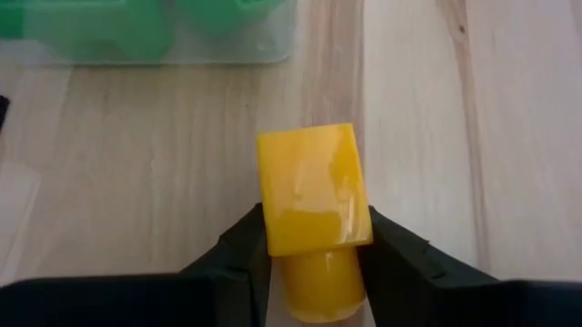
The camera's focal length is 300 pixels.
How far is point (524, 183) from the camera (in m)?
0.12
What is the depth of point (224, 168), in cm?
12.7
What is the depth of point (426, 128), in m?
0.13
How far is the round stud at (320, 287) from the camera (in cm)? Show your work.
Real size: about 2.3 cm
Endpoints: (285, 293), (362, 280)
Apparent size = sqrt((362 - 285)^2 + (293 - 280)^2) = 78 px
Depth = focal length * real size / apparent size = 300 * 2.3 / 78 = 8.8 cm
